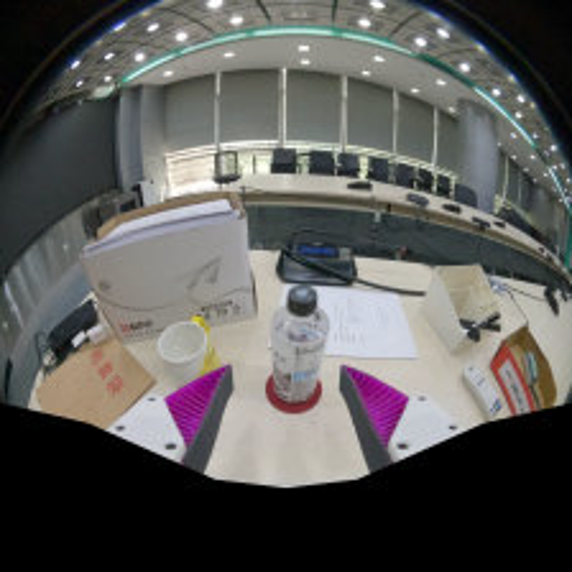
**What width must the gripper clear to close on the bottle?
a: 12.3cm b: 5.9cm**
b

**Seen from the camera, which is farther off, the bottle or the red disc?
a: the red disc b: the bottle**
a

